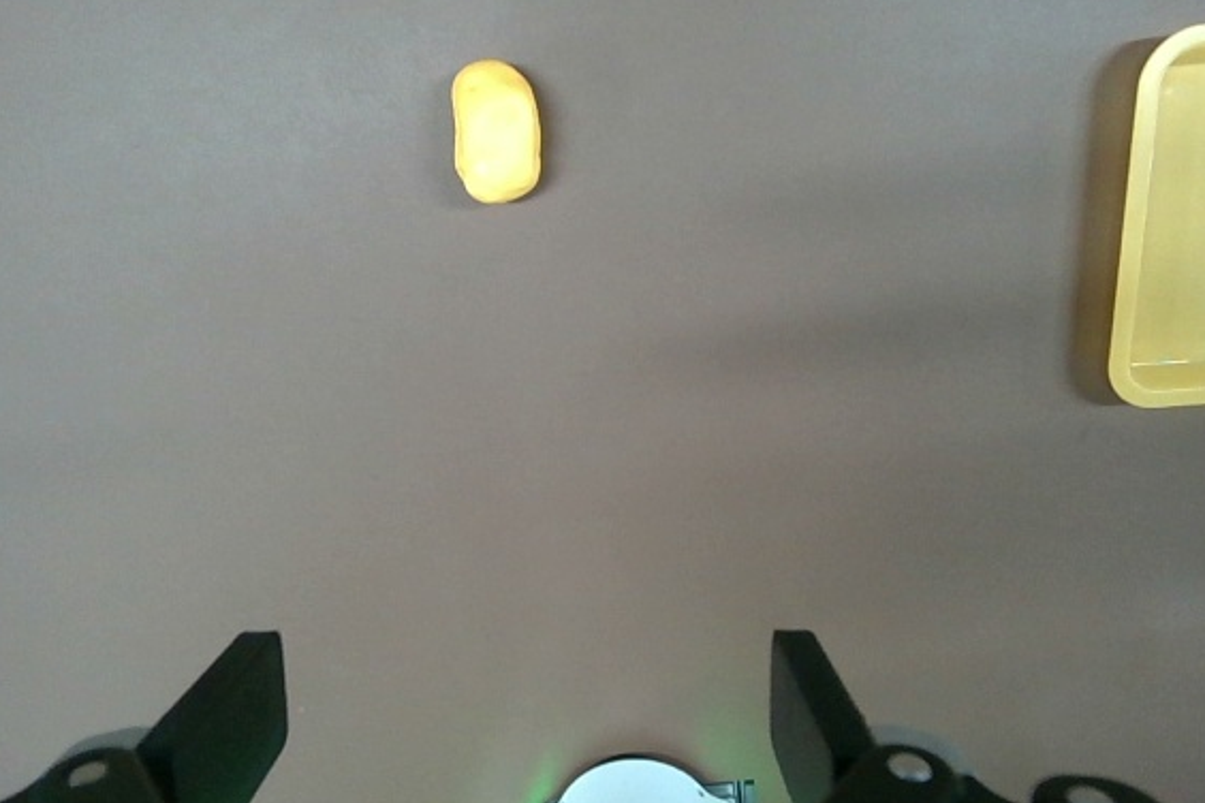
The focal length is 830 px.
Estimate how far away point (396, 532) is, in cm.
66.4
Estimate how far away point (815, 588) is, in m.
0.669
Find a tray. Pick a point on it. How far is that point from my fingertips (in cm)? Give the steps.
Where the fingertips would meet: at (529, 687), depth ≈ 16.4 cm
Tray: at (1184, 327), depth ≈ 60.5 cm
Ahead = object depth − fingertip depth = 60.5 − 16.4 = 44.1 cm
Right of the fingertips ≈ 45.5 cm
Down from the fingertips ≈ -9.7 cm
Distance = √(ahead² + right² + down²) = √(44.1² + 45.5² + (-9.7)²) = 64.1 cm
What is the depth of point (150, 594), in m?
0.688
